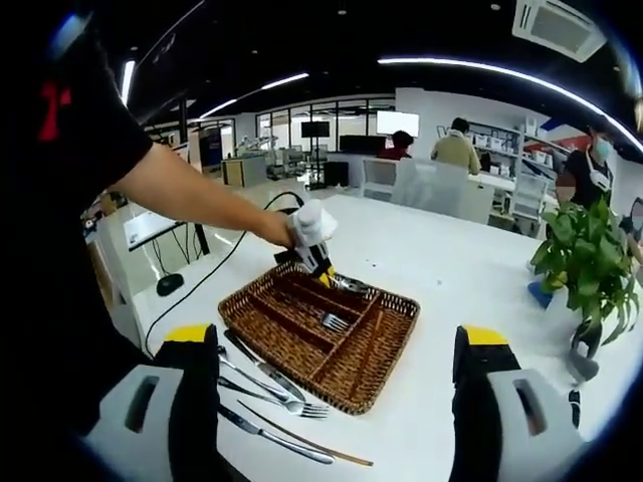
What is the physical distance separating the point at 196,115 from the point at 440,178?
734.4 centimetres

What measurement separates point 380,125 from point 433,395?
3.201 m

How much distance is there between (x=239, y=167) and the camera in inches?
186.21

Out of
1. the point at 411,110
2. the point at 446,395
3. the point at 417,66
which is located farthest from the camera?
the point at 411,110

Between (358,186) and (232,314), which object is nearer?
(232,314)

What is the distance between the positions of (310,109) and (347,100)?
1.135m

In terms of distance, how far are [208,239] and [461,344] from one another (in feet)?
10.420

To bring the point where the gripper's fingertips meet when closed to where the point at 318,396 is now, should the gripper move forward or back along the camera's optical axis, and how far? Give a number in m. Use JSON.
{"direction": "forward", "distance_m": 0.130}

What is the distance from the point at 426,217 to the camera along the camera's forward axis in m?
0.961

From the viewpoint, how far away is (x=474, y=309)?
410 mm

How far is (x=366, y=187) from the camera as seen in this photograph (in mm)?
2368

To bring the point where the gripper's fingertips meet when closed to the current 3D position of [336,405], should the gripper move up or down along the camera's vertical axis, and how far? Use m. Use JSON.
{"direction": "down", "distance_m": 0.203}

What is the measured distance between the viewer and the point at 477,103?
3.501 meters

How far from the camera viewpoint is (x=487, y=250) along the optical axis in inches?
25.81

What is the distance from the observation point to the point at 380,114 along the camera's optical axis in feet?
8.978

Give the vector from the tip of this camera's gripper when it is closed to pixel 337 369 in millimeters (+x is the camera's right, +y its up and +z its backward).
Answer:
(-6, -178, -183)

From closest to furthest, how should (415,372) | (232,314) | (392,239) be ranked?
(415,372), (232,314), (392,239)

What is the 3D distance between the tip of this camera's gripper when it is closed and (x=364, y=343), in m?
0.283

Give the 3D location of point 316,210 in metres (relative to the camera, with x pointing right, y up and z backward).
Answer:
(-0.027, 0.037, -0.342)

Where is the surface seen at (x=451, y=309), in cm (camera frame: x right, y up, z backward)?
(27.9, -18.1, -42.4)

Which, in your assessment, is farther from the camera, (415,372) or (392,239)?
(392,239)

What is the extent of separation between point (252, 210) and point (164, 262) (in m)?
2.711

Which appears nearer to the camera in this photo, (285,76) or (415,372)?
(415,372)

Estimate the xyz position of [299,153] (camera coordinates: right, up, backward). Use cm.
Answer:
(-98.1, 232.9, -577.9)

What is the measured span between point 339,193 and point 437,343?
4164mm

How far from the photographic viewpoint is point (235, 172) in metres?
4.891

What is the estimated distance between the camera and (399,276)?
0.555m
